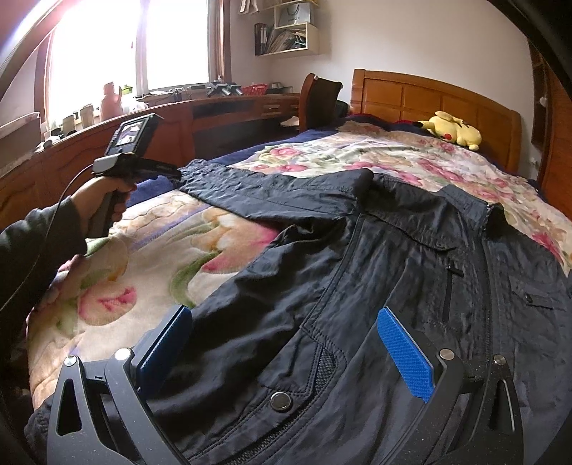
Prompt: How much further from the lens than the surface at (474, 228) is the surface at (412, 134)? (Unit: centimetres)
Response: 80.4 cm

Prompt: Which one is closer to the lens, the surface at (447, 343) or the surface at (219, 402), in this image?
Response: the surface at (219, 402)

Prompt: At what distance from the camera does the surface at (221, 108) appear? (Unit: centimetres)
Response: 109.2 cm

